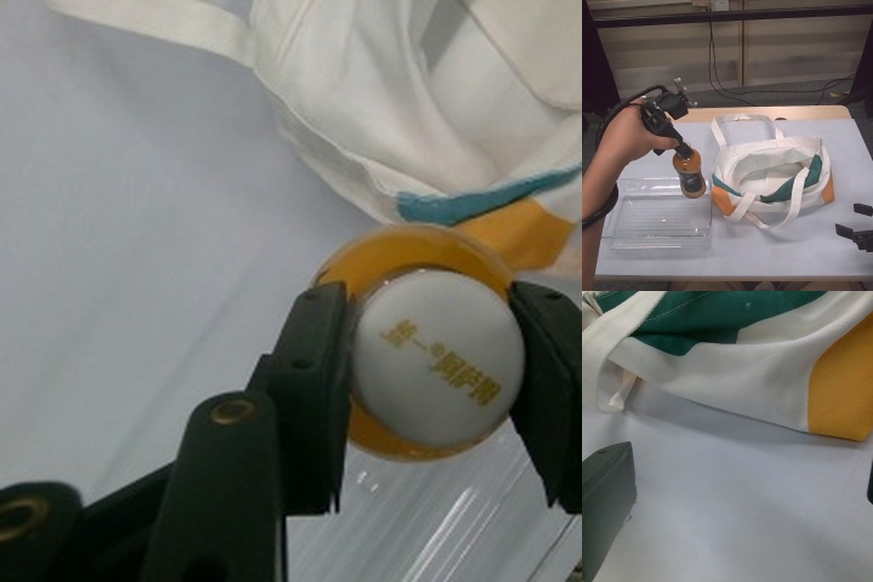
What is the distance between the camera and the spot at pixel (517, 243)?
237 mm.
Work out which of the spot at pixel (510, 318) and the spot at pixel (13, 78) is closer to the camera.
The closer one is the spot at pixel (510, 318).
What's the depth to the spot at pixel (330, 195)?
The camera is 327 mm from the spot at pixel (330, 195).
